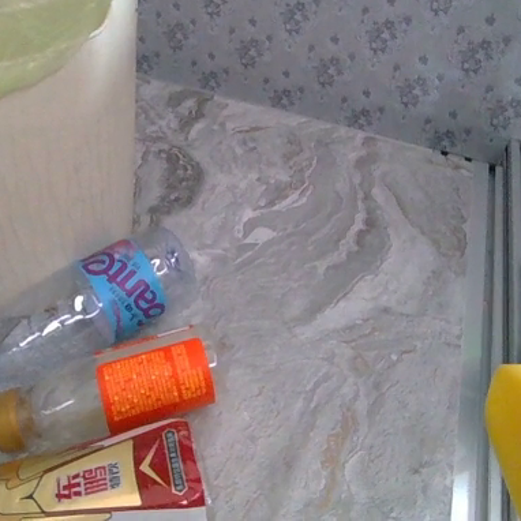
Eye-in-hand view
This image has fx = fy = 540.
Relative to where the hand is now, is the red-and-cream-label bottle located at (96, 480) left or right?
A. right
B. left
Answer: B.
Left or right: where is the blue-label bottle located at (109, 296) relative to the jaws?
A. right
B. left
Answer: B.
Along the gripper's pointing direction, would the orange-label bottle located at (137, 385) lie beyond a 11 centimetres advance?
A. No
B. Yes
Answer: B.
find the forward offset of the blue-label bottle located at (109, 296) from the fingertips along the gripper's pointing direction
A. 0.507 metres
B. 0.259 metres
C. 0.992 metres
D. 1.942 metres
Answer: B.
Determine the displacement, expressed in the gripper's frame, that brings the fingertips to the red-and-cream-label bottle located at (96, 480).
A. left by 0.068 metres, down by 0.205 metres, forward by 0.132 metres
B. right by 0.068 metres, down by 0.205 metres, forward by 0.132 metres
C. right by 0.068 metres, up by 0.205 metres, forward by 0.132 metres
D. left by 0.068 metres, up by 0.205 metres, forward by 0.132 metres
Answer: A.
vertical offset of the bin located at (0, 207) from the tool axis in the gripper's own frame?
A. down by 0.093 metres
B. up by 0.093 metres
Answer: A.
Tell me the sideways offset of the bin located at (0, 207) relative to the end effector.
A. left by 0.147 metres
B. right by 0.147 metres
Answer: A.
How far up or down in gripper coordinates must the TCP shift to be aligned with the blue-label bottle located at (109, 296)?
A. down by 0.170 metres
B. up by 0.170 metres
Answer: A.
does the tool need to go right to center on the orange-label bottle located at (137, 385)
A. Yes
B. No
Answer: B.
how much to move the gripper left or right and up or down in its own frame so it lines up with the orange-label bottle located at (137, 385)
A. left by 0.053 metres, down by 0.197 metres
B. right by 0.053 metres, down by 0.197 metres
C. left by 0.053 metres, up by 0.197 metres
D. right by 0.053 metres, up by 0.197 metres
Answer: A.
